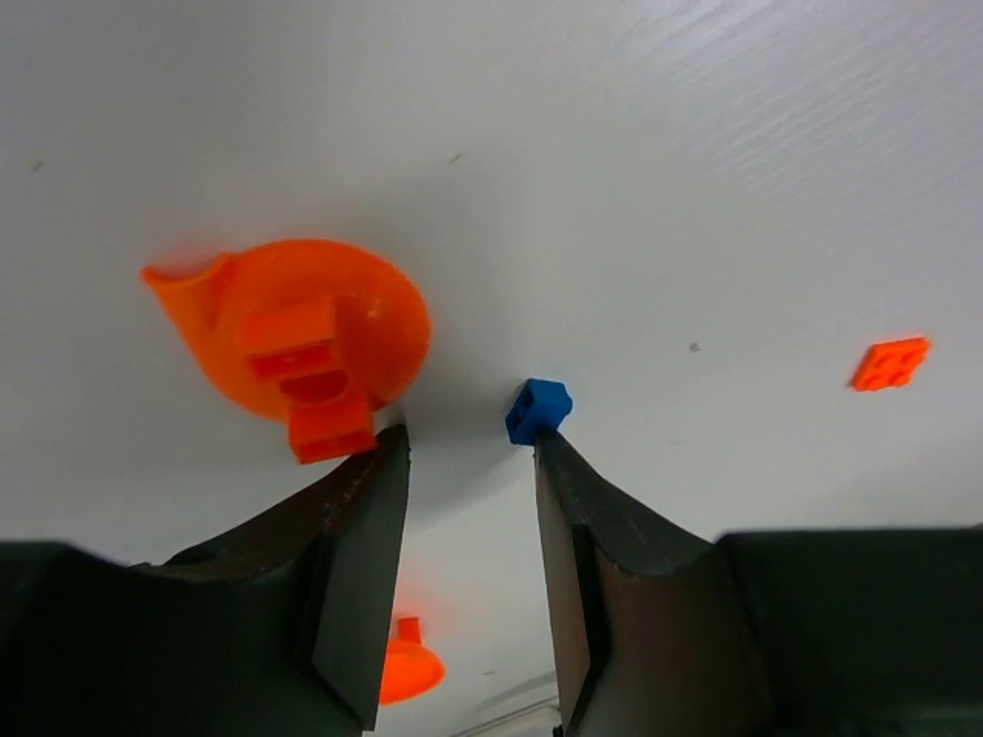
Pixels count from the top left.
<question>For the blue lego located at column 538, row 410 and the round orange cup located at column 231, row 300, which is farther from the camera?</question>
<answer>The blue lego.</answer>
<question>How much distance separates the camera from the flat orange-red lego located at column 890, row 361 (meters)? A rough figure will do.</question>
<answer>About 0.16 meters.</answer>
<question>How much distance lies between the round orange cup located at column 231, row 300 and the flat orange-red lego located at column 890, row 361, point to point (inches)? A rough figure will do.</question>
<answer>About 7 inches.</answer>
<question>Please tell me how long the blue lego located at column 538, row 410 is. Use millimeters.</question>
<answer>About 20 millimeters.</answer>
